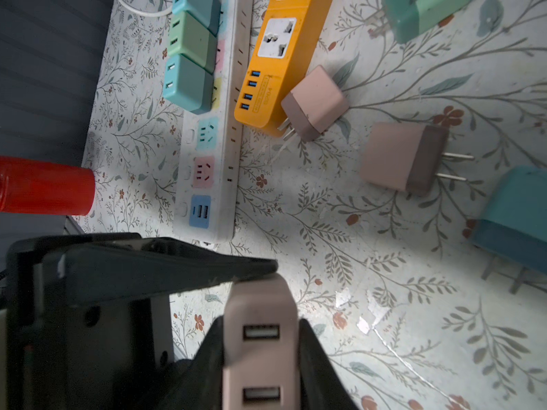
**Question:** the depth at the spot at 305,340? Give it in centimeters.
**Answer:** 8.0 centimetres.

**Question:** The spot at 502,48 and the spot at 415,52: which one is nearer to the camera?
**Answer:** The spot at 502,48.

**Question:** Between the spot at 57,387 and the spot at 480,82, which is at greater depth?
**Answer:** The spot at 480,82.

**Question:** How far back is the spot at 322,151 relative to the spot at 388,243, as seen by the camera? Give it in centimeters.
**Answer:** 3.4 centimetres.

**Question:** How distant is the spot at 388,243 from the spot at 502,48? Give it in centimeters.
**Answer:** 14.0 centimetres.

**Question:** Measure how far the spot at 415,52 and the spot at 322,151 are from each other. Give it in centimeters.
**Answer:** 9.7 centimetres.

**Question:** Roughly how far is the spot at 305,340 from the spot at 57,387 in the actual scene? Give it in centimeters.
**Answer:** 8.9 centimetres.

